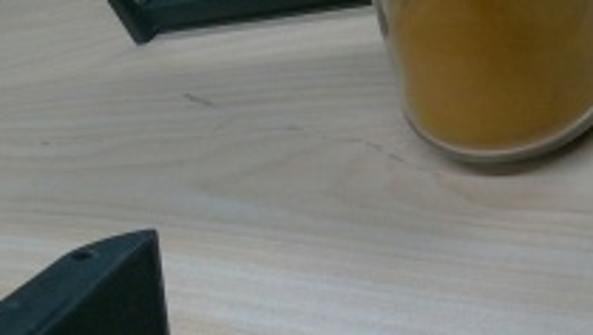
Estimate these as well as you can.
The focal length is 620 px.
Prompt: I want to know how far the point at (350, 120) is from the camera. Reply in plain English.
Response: 330 mm.

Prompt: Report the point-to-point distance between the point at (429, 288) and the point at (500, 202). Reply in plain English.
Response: That's roughly 48 mm.

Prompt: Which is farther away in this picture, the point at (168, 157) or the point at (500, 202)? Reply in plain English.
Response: I'd go with the point at (168, 157).

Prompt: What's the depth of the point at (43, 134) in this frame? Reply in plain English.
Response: I'd estimate 468 mm.

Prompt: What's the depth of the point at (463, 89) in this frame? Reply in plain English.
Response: It's 240 mm away.

